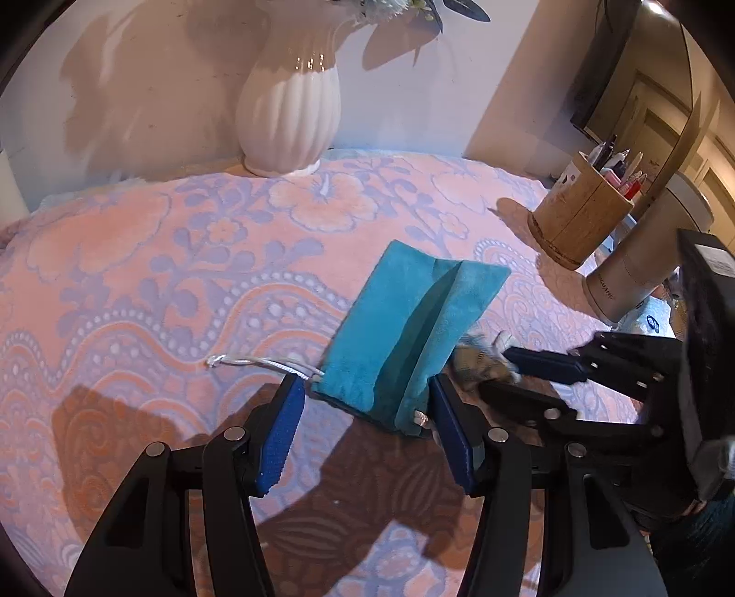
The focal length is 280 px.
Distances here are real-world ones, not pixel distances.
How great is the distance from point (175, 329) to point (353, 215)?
0.496 ft

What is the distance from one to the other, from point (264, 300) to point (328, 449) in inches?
3.46

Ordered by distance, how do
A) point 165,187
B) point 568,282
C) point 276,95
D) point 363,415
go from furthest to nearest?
1. point 568,282
2. point 165,187
3. point 276,95
4. point 363,415

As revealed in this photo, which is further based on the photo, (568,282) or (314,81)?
(568,282)

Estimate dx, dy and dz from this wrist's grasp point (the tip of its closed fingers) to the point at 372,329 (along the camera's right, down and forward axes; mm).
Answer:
(5, -22, 27)

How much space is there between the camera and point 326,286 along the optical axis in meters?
0.169

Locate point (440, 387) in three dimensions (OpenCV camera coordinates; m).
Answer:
(0.030, 0.032, 0.106)

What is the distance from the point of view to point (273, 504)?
96 millimetres

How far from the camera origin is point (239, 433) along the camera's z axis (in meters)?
0.075

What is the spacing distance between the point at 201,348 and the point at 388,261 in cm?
13.1

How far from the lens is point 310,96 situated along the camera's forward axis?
0.166 m

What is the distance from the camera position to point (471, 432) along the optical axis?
76 mm

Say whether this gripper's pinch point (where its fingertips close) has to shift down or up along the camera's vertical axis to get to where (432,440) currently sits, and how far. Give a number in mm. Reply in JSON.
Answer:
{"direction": "down", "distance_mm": 34}

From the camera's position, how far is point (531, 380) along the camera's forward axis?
167 mm

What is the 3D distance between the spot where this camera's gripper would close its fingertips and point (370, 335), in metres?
0.031

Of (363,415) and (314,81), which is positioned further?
(314,81)

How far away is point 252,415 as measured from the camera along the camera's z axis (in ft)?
0.283

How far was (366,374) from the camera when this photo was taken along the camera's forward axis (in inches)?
5.51

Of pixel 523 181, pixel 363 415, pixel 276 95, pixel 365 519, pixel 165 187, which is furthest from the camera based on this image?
pixel 523 181

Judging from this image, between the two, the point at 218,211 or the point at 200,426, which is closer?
the point at 200,426

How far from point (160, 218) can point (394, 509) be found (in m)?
0.237

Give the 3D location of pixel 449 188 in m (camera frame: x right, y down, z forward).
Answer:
(0.093, -0.130, 0.281)

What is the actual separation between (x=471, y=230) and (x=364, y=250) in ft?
0.388

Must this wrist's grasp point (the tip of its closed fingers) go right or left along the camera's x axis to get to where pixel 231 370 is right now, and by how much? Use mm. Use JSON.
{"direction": "left", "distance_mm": 66}

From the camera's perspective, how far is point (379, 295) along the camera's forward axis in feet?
0.566

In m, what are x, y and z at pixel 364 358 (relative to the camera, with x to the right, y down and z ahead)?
(0.001, 0.027, 0.145)

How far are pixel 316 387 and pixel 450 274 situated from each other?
0.382 feet
